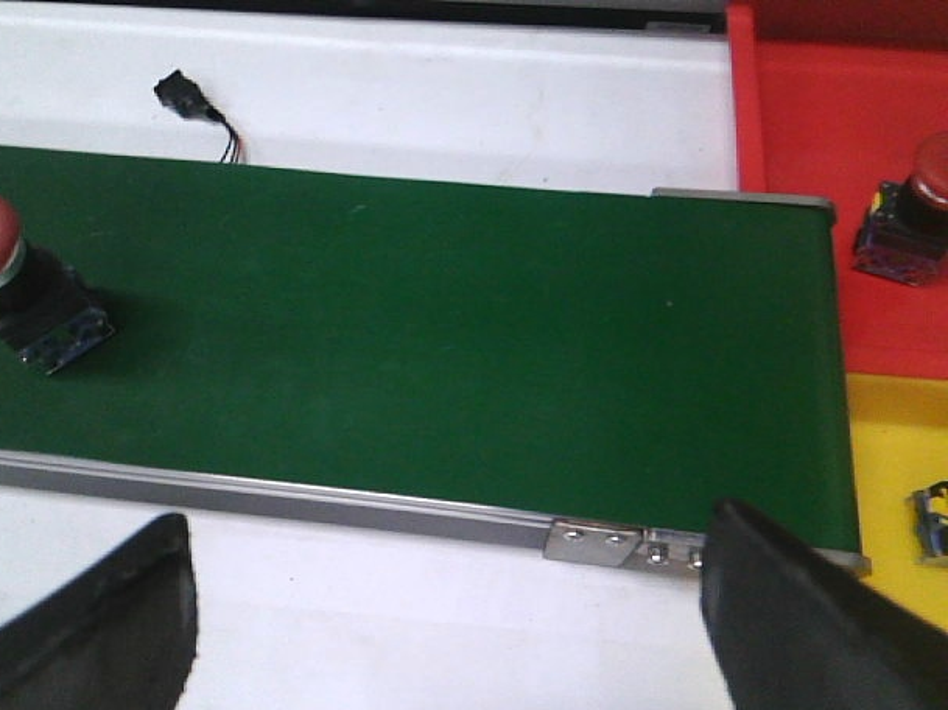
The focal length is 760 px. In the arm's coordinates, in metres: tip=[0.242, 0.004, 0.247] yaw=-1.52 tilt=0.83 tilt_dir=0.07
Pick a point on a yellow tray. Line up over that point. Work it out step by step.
Yellow tray: at (902, 467)
Going straight down, the gripper lands at: (478, 683)
Gap right in the picture: about 0.195 m
Gap up in the picture: about 0.086 m
Picture right, in the arm's axes = (cos(yaw), sin(yaw)) = (cos(-1.52), sin(-1.52)) = (0.051, -0.999)
Picture up, in the arm's axes = (-sin(yaw), cos(yaw)) = (0.999, 0.051)
Move = gap right * picture right + gap up * picture up = 0.195 * (0.051, -0.999) + 0.086 * (0.999, 0.051) = (0.096, -0.190) m
Target = tip + move = (0.242, 0.004) + (0.096, -0.190) = (0.338, -0.186) m
Distance to move = sqrt(0.096^2 + (-0.190)^2) = 0.213 m
Lined up before the move (within 0.02 m)? 0.213 >= 0.02, so no
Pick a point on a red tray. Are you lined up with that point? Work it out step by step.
Red tray: at (839, 125)
Going straight down, the gripper lands at: (478, 683)
Gap right in the picture: about 0.212 m
Gap up in the picture: about 0.284 m
Picture right, in the arm's axes = (cos(yaw), sin(yaw)) = (cos(-1.52), sin(-1.52)) = (0.051, -0.999)
Picture up, in the arm's axes = (-sin(yaw), cos(yaw)) = (0.999, 0.051)
Move = gap right * picture right + gap up * picture up = 0.212 * (0.051, -0.999) + 0.284 * (0.999, 0.051) = (0.295, -0.197) m
Target = tip + move = (0.242, 0.004) + (0.295, -0.197) = (0.537, -0.193) m
Distance to move = sqrt(0.295^2 + (-0.197)^2) = 0.355 m
Lined up (within 0.02 m)? 0.355 >= 0.02, so no
